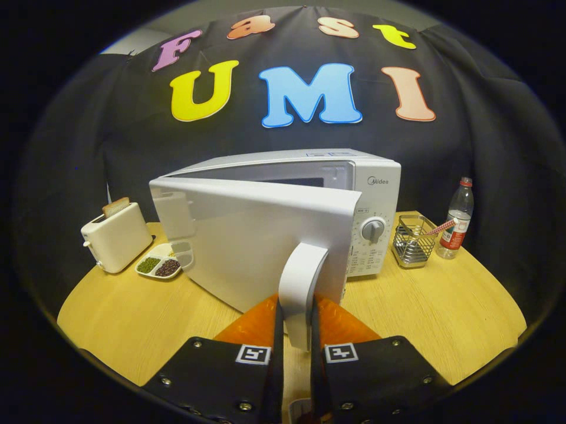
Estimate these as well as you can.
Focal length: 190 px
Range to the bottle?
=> 0.239m.
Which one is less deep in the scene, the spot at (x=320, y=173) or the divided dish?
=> The spot at (x=320, y=173).
